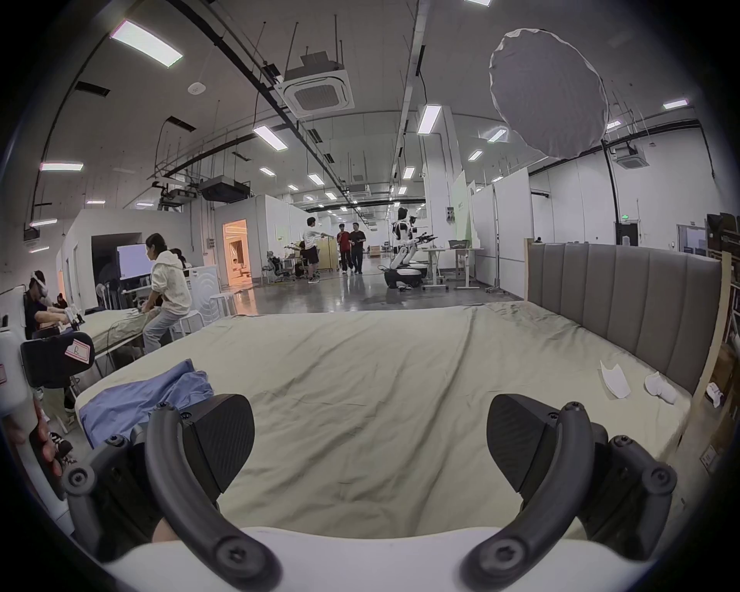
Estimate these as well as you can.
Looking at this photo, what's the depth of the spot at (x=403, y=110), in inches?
Estimated at 155.7 in.

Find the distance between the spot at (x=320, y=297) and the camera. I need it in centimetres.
The spot at (x=320, y=297) sits about 421.8 cm away.

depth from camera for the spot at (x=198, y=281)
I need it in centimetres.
Roughly 222.8 cm.

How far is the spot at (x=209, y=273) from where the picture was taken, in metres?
The camera is 2.443 m from the spot at (x=209, y=273).

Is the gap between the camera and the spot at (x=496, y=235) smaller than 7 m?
Yep.

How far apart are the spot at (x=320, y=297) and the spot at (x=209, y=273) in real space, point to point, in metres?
About 2.174 m.

